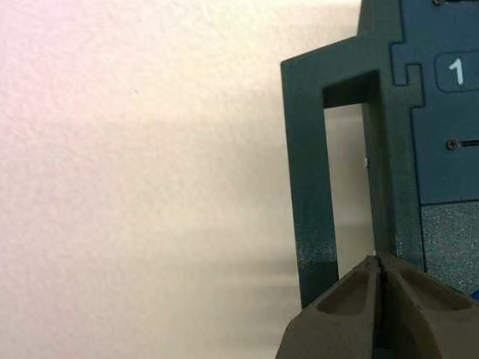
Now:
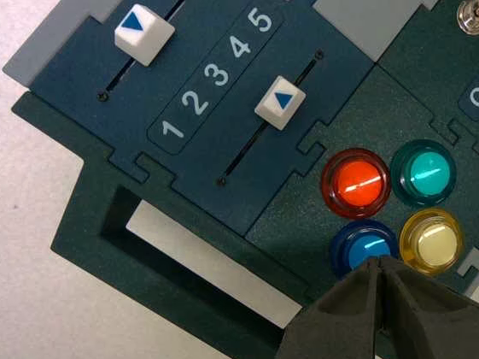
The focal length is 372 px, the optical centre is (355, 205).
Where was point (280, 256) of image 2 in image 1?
moved
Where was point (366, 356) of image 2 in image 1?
on the gripper
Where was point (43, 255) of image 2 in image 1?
hidden
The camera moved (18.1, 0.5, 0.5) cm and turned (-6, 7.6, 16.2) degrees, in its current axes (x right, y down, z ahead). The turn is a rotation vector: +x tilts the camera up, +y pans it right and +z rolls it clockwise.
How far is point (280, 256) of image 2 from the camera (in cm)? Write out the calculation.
Same point in image 1: it moved, so can't triangulate
Estimated depth ≈ 17.5 cm
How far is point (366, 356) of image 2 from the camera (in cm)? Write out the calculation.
Same point in image 1: it moves with the camera, so can't triangulate
Estimated depth ≈ 7.1 cm
